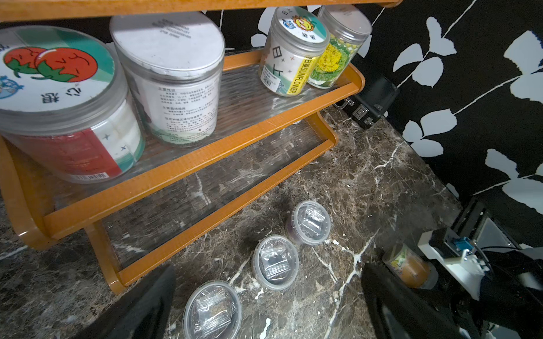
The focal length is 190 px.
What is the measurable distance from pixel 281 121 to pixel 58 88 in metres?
0.222

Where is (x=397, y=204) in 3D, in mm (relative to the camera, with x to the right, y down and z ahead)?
(320, 82, 504)

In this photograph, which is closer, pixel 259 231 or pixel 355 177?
pixel 259 231

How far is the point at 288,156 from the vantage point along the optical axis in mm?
460

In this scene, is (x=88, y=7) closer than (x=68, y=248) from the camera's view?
Yes

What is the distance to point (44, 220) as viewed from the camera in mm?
152

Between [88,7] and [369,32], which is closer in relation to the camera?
[88,7]

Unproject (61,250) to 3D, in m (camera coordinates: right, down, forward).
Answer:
(-0.287, 0.104, 0.266)

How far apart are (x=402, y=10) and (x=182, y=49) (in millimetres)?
733

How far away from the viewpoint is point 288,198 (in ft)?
1.355

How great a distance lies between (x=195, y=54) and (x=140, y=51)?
0.037 meters

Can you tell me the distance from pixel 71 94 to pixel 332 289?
420 millimetres

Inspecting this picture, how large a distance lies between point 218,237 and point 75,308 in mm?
189

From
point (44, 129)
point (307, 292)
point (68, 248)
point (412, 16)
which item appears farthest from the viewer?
point (412, 16)

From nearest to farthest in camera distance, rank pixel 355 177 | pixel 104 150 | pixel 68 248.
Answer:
pixel 104 150
pixel 68 248
pixel 355 177

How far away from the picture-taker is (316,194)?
44.0 cm

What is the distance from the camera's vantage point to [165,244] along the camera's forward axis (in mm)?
291

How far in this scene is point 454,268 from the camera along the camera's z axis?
29.2 cm

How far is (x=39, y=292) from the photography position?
243 millimetres

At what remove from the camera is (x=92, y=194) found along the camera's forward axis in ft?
0.570

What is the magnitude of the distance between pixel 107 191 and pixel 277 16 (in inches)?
10.36

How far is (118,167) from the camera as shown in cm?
18.0

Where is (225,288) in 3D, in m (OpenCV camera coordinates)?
(-0.059, 0.142, 0.254)
